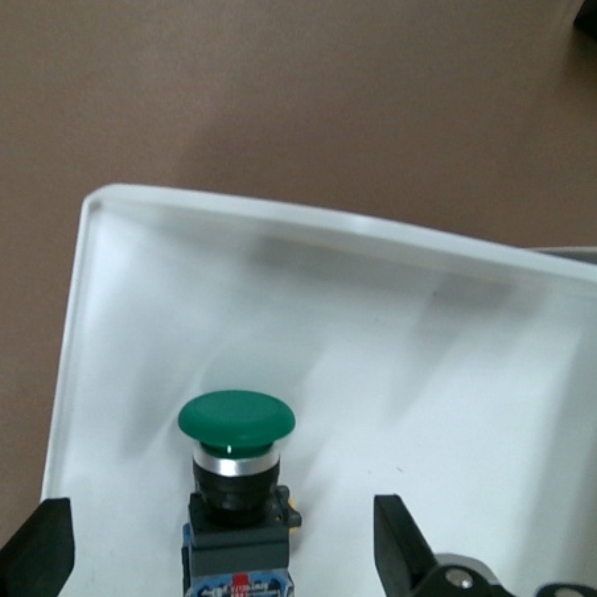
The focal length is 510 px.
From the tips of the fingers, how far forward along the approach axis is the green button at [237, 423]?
~0.009 m
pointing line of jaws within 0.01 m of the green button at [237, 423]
No
